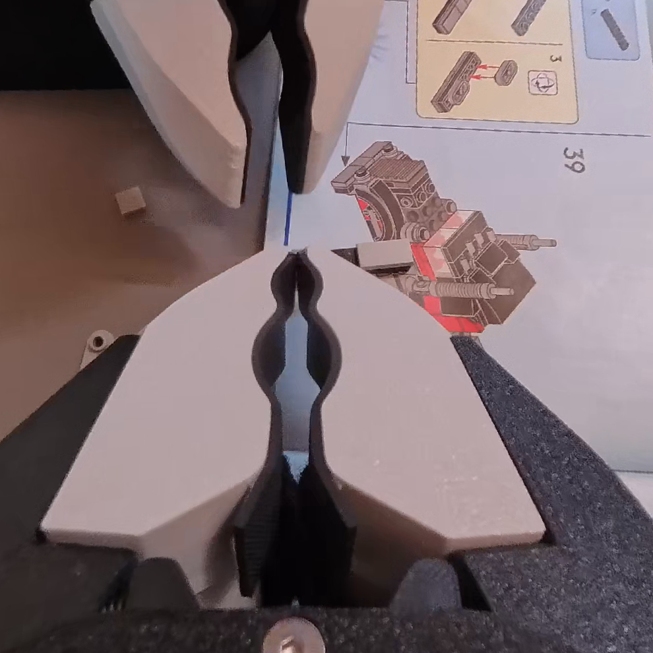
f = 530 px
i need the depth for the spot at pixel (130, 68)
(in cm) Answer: 11
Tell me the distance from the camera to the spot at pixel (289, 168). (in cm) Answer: 14
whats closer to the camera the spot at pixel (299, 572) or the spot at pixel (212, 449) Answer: spot at pixel (212, 449)
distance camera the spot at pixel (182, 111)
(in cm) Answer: 11
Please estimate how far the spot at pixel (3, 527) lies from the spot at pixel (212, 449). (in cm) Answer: 3
